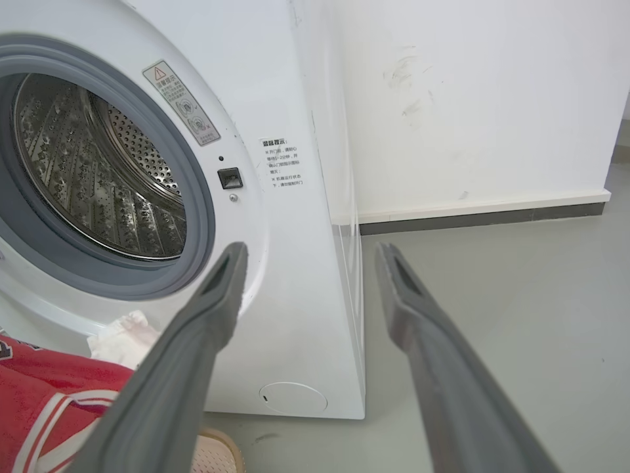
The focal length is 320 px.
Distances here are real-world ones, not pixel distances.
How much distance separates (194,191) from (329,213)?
147 millimetres

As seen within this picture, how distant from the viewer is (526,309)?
70.6 centimetres

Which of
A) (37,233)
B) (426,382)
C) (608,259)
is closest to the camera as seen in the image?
(426,382)

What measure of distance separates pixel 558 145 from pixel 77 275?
3.463ft

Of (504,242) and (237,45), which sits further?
(504,242)

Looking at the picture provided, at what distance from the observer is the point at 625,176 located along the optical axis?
1031mm

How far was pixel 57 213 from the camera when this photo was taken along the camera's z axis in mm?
502

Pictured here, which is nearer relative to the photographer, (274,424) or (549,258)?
(274,424)

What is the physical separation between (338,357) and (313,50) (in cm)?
37.7

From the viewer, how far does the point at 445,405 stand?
0.07 meters

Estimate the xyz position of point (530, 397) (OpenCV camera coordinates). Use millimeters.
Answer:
(367, 275, 556)

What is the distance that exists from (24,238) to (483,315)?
840 mm

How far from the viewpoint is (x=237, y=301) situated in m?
0.09

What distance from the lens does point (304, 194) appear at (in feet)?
1.03

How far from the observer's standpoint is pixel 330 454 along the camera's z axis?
1.765 feet

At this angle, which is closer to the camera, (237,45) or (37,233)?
(237,45)

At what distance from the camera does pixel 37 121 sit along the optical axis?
47.5 centimetres

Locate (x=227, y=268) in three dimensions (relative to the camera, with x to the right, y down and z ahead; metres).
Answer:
(-0.026, 0.009, 0.094)

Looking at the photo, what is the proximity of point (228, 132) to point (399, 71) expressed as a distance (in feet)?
2.00

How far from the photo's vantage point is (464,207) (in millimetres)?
930

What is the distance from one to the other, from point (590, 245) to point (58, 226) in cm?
115.0

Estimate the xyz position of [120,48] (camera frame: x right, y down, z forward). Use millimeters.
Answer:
(-170, -165, 272)

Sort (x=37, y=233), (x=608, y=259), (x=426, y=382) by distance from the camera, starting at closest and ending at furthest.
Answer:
(x=426, y=382) → (x=37, y=233) → (x=608, y=259)
